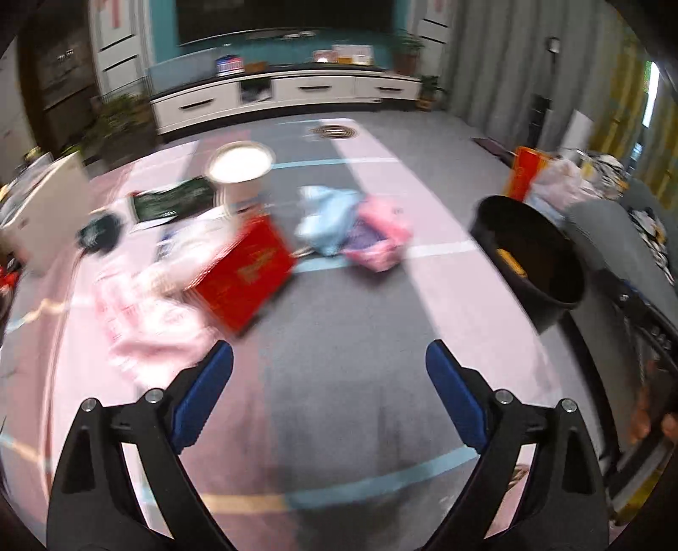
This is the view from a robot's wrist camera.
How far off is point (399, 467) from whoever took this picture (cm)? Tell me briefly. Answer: Measured from the camera, point (399, 467) is 14.7 cm away.
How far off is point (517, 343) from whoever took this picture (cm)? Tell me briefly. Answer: Measured from the camera, point (517, 343) is 20.8 cm away.
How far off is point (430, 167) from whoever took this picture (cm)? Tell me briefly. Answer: Measured from the camera, point (430, 167) is 125.2 cm away.
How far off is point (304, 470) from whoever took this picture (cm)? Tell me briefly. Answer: Measured from the camera, point (304, 470) is 14.6 cm away.
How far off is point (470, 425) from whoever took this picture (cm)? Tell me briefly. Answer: Measured from the camera, point (470, 425) is 6.5 cm away.
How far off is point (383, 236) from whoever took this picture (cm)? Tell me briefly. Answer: Measured from the camera, point (383, 236) is 22.2 cm away.
